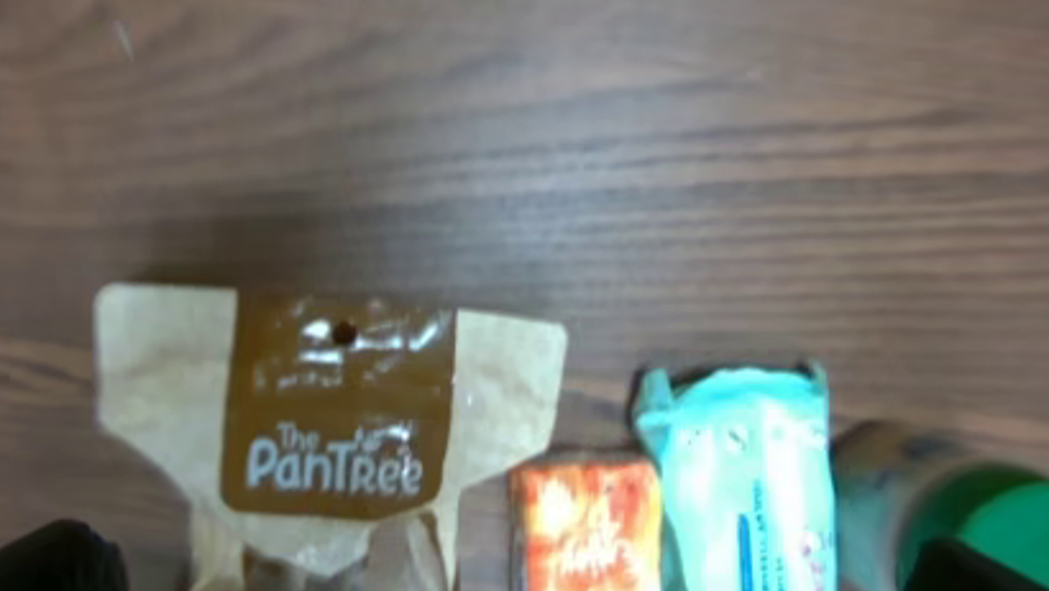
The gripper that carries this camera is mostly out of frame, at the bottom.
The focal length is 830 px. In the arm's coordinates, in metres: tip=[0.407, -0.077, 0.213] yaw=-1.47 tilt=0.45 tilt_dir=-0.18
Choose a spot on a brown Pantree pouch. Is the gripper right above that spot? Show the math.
Brown Pantree pouch: pixel (323, 413)
Spot straight below the gripper: (428, 371)
Gap right in the picture: about -0.032 m
Gap up in the picture: about -0.013 m
Picture right, in the arm's axes = (cos(yaw), sin(yaw)) = (cos(-1.47), sin(-1.47)) = (0.101, -0.995)
Picture up, in the arm's axes = (-sin(yaw), cos(yaw)) = (0.995, 0.101)
Move = gap right * picture right + gap up * picture up = -0.032 * (0.101, -0.995) + (-0.013) * (0.995, 0.101) = (-0.016, 0.031) m
Target = tip + move = (0.407, -0.077) + (-0.016, 0.031) = (0.391, -0.046) m
Distance to move = sqrt((-0.016)^2 + 0.031^2) = 0.035 m
Lined up (within 0.02 m)? 0.035 >= 0.02, so no
